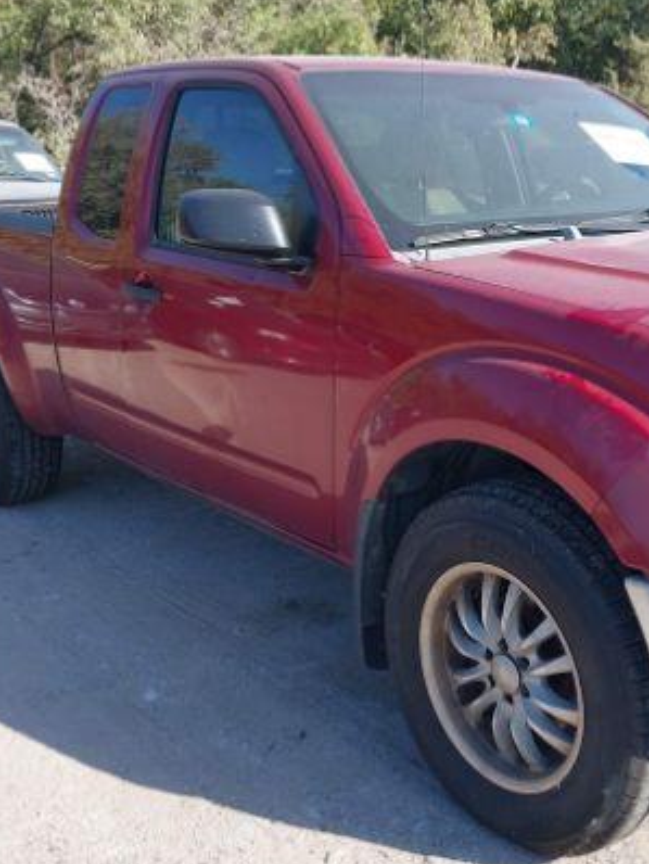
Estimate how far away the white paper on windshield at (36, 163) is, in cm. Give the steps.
Edges: (15, 159), (57, 168)
Physical size ~ 36.1 cm
Size in pixels = sqrt((57 - 15)**2 + (168 - 159)**2) = 43 px
Focal length ~ 1180 px
Depth = focal length * physical size / size in pixels = 1180 * 36.1 / 43 = 990.7 cm
